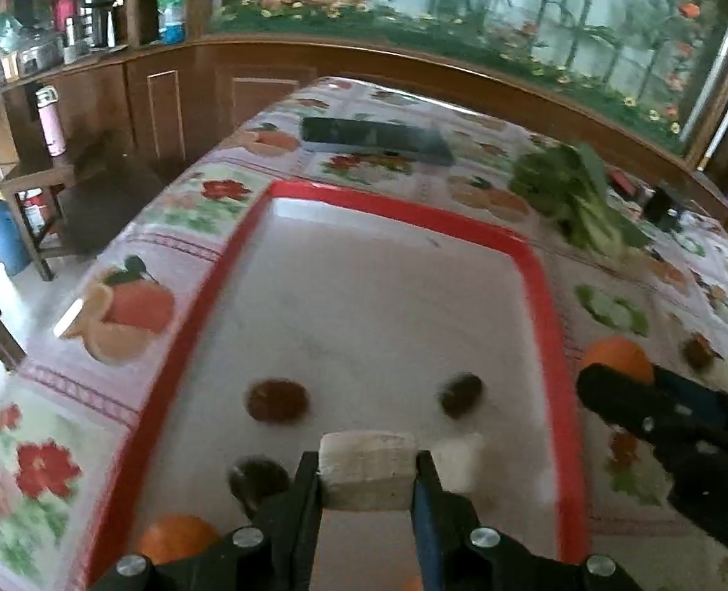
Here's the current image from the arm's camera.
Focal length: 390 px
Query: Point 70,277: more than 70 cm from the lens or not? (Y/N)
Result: Y
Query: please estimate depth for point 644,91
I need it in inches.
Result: Measured from the camera, point 644,91 is 38.9 in away.
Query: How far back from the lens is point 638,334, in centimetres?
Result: The range from the camera to point 638,334 is 27.2 cm.
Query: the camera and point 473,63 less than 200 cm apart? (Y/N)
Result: Y
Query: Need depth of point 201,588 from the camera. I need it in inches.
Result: The camera sees point 201,588 at a depth of 2.1 in.
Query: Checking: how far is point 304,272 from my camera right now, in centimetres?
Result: The z-distance from the camera to point 304,272 is 25.2 cm.
